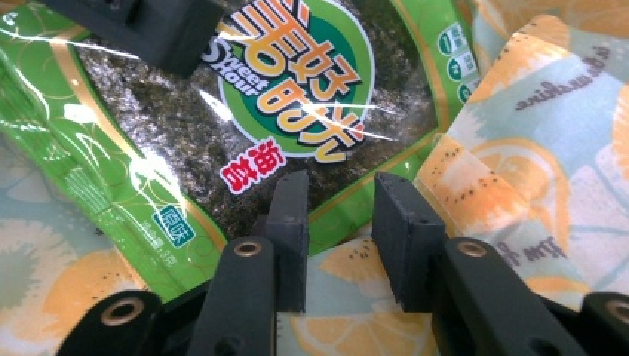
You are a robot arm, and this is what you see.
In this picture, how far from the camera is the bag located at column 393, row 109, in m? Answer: around 0.103 m
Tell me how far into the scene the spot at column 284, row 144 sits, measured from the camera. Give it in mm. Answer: around 101 mm
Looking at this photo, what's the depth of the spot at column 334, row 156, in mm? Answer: around 102 mm
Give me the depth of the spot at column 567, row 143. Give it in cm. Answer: around 6.6 cm
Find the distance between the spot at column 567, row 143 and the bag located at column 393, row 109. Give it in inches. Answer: around 1.9 in
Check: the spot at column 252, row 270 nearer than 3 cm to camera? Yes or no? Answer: no
